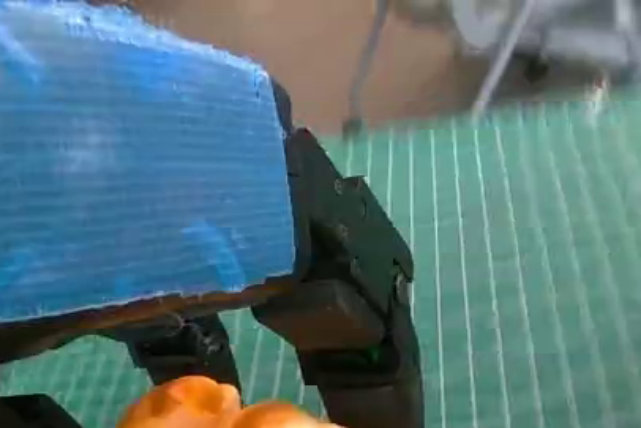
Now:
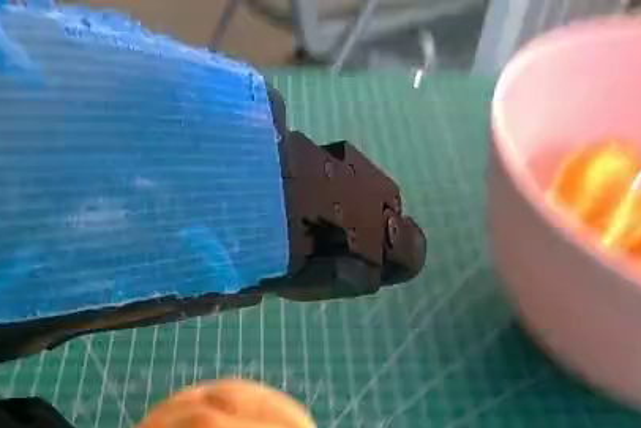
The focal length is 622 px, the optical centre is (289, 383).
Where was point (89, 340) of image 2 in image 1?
out of view
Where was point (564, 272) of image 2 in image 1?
out of view
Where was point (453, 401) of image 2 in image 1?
out of view
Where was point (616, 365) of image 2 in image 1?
out of view
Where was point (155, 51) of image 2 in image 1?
on the gripper
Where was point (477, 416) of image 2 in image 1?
out of view
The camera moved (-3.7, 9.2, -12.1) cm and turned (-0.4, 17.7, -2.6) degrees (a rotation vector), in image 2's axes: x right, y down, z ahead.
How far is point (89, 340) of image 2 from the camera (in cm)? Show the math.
Same point in image 1: out of view, so can't triangulate
Depth by eye ≈ 27.6 cm
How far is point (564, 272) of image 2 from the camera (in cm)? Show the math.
Same point in image 1: out of view, so can't triangulate
Depth by eye ≈ 20.6 cm
